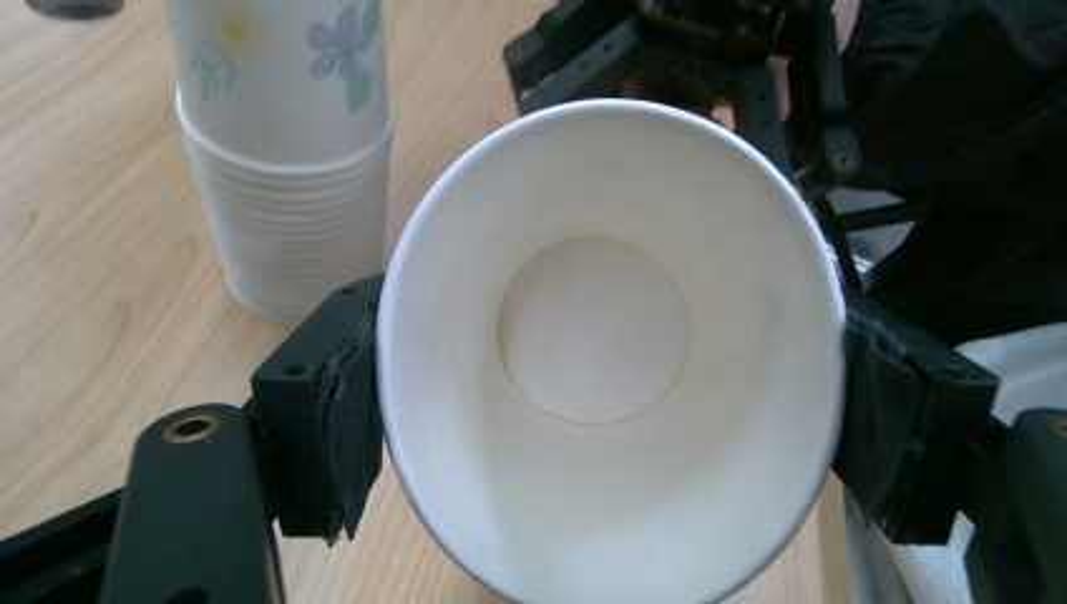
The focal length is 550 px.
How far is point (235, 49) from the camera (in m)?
0.153
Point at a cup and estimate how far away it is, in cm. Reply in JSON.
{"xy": [592, 328], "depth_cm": 13.4}
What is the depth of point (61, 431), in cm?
20.2
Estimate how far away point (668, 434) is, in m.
0.115
